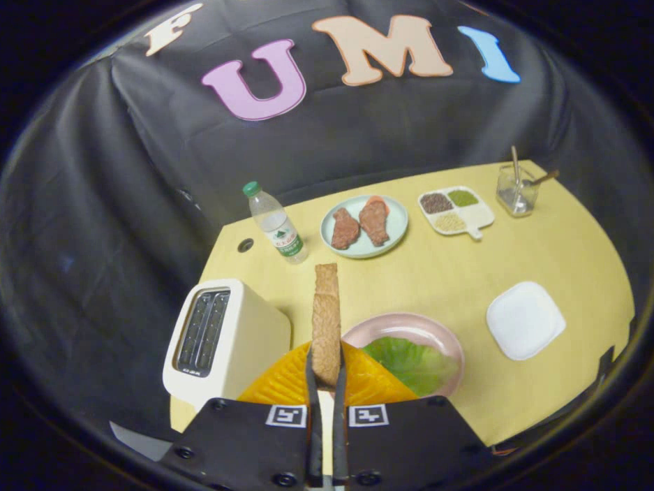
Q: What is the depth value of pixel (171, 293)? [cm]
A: 67.8 centimeters.
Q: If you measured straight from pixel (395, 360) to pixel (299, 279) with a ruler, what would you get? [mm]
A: 289 millimeters.
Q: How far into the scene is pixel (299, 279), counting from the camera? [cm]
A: 49.9 centimeters.
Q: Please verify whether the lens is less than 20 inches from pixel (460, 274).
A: Yes.
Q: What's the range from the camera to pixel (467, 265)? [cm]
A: 39.1 centimeters.
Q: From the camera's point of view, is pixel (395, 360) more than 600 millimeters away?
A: No.
